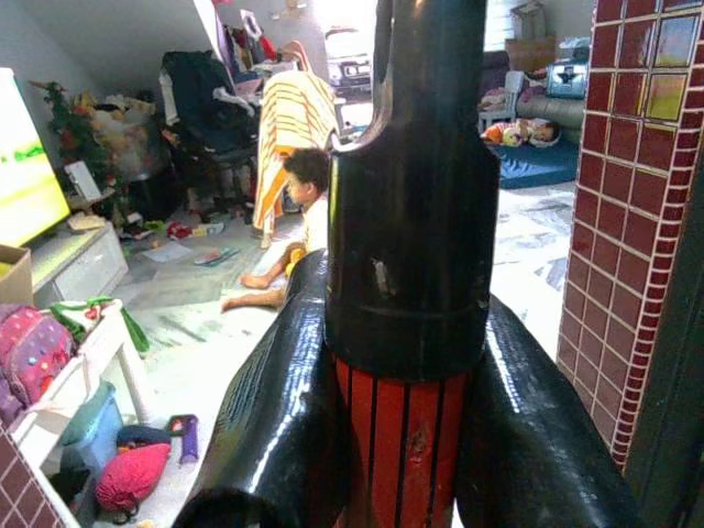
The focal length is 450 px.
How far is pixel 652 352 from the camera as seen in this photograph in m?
0.535

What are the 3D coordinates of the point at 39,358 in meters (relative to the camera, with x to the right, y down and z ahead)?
(-0.586, 0.172, 0.836)

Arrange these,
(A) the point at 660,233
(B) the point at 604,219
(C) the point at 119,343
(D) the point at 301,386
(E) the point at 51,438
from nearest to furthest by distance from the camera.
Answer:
(D) the point at 301,386
(A) the point at 660,233
(B) the point at 604,219
(E) the point at 51,438
(C) the point at 119,343

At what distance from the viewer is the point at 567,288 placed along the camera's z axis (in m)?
0.674

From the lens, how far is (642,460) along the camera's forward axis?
61.4 centimetres

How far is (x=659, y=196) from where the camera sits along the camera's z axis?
469 mm

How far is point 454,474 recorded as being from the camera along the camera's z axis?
0.214ft

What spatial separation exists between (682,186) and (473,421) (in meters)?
0.514

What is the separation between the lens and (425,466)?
64mm

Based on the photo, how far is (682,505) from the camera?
651mm

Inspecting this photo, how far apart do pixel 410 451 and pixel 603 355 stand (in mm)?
645

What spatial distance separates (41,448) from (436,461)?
3.173ft

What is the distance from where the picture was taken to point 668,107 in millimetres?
443

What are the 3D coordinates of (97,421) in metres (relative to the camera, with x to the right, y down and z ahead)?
(-0.603, 0.369, 1.057)

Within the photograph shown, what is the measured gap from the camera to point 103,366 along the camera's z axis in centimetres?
98.3

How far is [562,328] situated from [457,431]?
0.719m

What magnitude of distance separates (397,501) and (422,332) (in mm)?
28

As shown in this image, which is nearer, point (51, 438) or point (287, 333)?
point (287, 333)

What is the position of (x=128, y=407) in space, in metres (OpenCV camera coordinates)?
(-0.599, 0.378, 1.193)

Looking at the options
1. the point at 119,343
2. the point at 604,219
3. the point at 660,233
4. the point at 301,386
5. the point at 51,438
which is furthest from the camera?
the point at 119,343

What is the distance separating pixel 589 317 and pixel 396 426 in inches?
25.86

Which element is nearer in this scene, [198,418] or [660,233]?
[660,233]

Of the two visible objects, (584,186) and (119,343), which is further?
(119,343)
